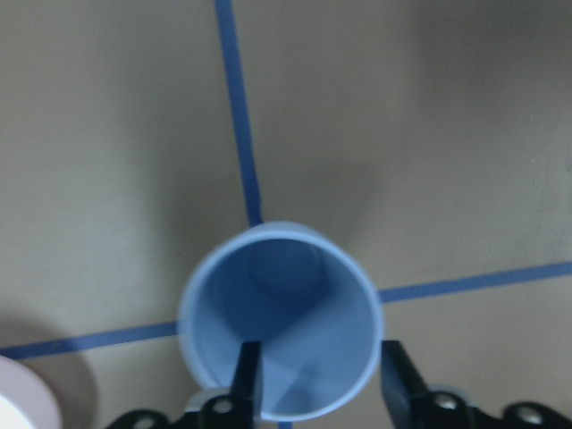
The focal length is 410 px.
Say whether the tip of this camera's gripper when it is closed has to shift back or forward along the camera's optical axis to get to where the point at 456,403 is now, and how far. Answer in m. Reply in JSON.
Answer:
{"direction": "back", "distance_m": 0.050}

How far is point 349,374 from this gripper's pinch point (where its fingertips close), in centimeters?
3.1

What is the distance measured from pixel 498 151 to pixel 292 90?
0.136 m

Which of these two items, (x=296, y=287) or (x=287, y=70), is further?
(x=296, y=287)

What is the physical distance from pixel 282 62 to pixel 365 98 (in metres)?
0.054

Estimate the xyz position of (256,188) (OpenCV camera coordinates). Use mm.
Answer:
(-20, -17, 257)

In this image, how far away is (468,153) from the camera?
0.262m

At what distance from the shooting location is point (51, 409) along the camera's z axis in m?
0.254

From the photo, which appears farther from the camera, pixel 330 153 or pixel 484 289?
pixel 484 289

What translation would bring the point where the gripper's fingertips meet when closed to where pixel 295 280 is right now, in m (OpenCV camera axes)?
(-0.008, -0.016, 0.106)

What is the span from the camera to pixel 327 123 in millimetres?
253

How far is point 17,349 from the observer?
0.264 metres

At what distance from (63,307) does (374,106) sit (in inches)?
9.12

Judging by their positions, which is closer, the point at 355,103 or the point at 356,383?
the point at 356,383

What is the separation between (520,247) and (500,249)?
0.047ft

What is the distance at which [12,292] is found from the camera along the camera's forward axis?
25.8 cm

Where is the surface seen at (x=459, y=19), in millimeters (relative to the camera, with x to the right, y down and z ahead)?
(102, -118, 247)

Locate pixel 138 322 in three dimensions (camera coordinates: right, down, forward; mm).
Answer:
(-96, 68, 267)

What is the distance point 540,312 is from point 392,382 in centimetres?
20.4

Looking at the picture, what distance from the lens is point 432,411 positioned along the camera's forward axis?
0.107 meters

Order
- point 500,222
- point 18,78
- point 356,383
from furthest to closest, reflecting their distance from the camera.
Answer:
point 500,222 > point 18,78 > point 356,383

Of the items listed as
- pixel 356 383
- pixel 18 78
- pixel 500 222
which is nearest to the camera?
pixel 356 383

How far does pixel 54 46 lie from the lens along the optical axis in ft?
0.770

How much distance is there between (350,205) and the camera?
263mm

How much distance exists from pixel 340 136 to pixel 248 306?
4.60 inches

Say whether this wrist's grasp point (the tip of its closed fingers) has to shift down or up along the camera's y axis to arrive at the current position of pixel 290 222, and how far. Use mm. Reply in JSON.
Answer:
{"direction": "up", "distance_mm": 54}

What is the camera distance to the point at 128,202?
25.3cm
